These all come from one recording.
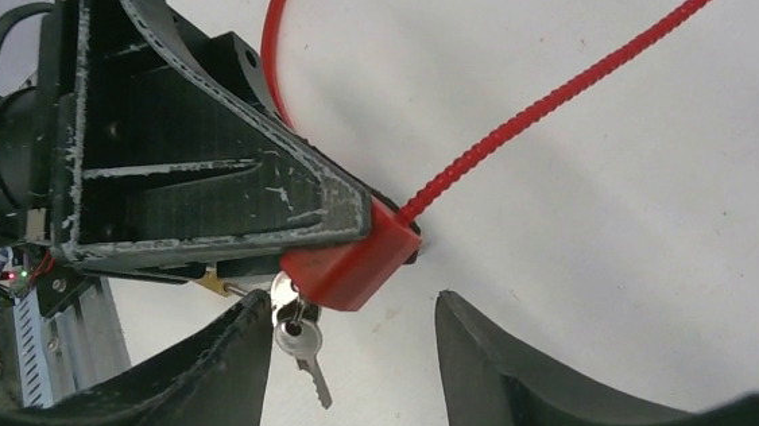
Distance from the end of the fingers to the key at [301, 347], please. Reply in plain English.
Close to 2.1 centimetres.
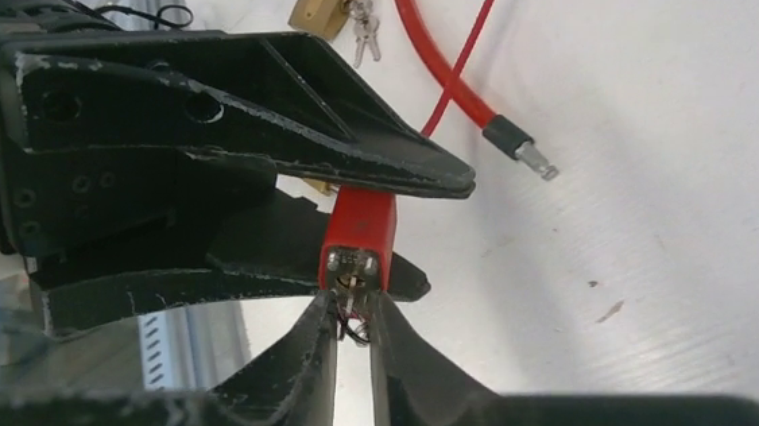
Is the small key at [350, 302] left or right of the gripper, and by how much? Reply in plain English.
Should be 0.1 centimetres left.
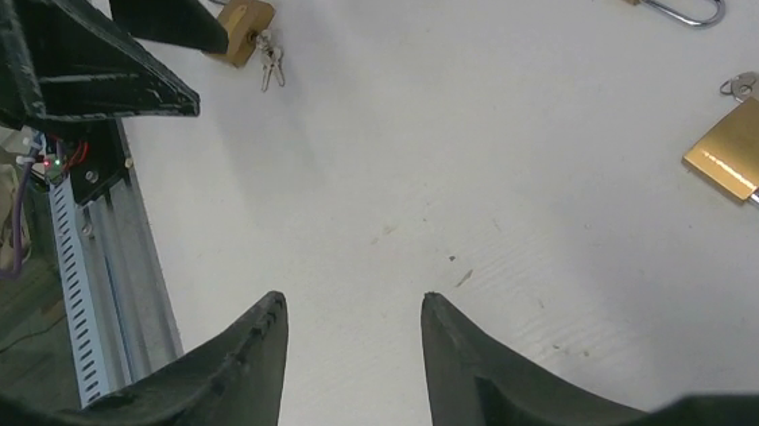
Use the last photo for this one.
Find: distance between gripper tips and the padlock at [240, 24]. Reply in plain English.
Looks like 41.5 centimetres.
